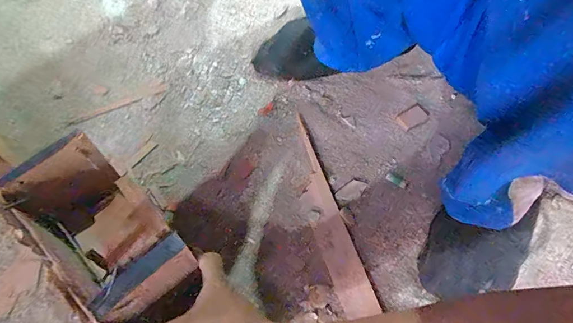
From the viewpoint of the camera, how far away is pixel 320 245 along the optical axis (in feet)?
1.286

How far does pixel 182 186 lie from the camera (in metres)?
0.425

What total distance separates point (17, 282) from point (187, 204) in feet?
0.611

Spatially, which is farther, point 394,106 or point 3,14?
point 3,14

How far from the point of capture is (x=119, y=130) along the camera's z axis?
0.461 meters

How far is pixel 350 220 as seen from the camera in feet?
1.334

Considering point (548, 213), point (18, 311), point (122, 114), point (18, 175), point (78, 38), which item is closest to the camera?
point (18, 175)

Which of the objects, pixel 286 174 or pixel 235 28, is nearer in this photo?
pixel 286 174

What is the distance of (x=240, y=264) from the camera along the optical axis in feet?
1.261

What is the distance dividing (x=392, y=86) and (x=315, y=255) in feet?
0.850

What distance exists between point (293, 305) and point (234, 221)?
0.113m

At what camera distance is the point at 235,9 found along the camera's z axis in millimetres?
565

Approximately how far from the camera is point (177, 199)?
41.6 centimetres

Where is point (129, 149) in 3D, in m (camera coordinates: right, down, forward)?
(-0.195, -0.015, 0.449)

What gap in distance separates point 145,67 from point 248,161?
8.28 inches

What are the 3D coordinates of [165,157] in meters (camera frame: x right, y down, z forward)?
(-0.148, -0.004, 0.442)

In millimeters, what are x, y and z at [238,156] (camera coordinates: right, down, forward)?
(-60, -6, 446)

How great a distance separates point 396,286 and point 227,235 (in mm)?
192

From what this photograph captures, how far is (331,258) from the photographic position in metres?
0.387

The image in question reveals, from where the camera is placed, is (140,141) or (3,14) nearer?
(140,141)

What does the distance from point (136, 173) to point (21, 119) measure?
0.535 feet

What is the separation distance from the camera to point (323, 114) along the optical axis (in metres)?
0.474

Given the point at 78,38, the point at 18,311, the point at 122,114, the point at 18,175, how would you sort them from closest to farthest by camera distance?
the point at 18,175, the point at 18,311, the point at 122,114, the point at 78,38
